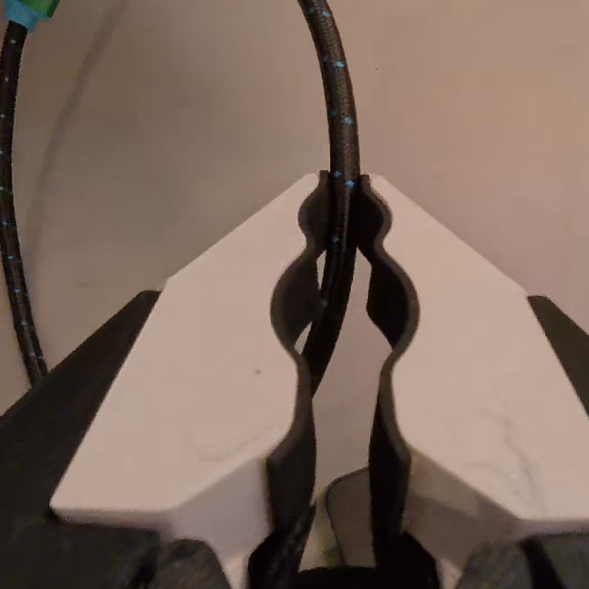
(1) What's the z-distance of the spot at pixel x=119, y=101 from the camera? Answer in a sentence.
Solution: The distance from the camera to the spot at pixel x=119, y=101 comes out to 27.5 centimetres.
(2) What's the z-distance of the spot at pixel x=578, y=37 from the camera? Answer in a sentence.
Solution: The distance from the camera to the spot at pixel x=578, y=37 comes out to 27.3 centimetres.
(3) What's the z-distance of the spot at pixel x=537, y=134 from the camera? Answer in a sentence.
Solution: The distance from the camera to the spot at pixel x=537, y=134 comes out to 26.2 centimetres.
(4) What's the z-distance of the spot at pixel x=487, y=32 from the camera? Answer in a sentence.
Solution: The distance from the camera to the spot at pixel x=487, y=32 comes out to 27.6 centimetres.
